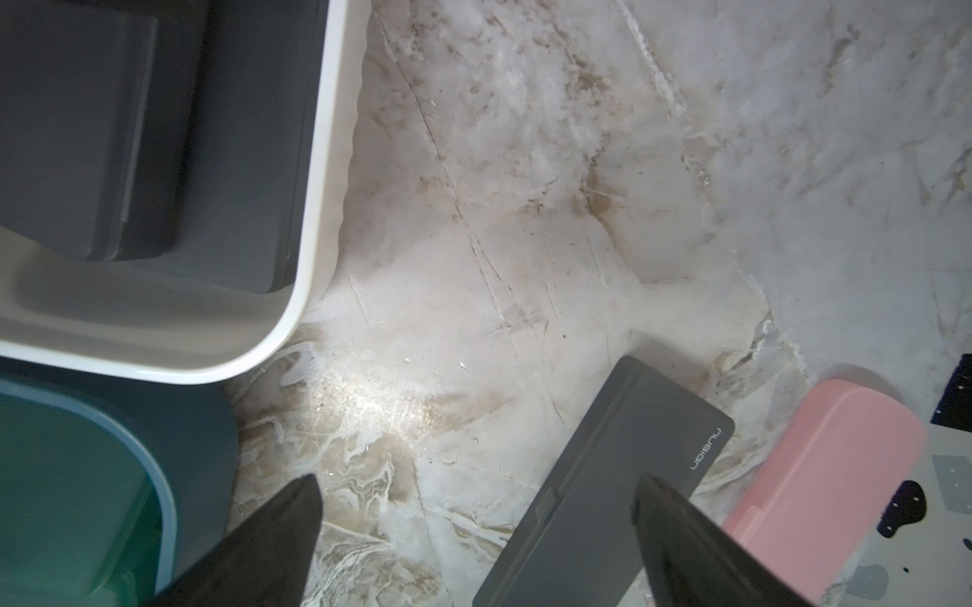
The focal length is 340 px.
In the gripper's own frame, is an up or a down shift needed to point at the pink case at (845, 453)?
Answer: down
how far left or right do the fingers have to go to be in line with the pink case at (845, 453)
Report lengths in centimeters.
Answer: 23.0 to the right
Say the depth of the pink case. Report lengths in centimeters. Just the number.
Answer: 21.5
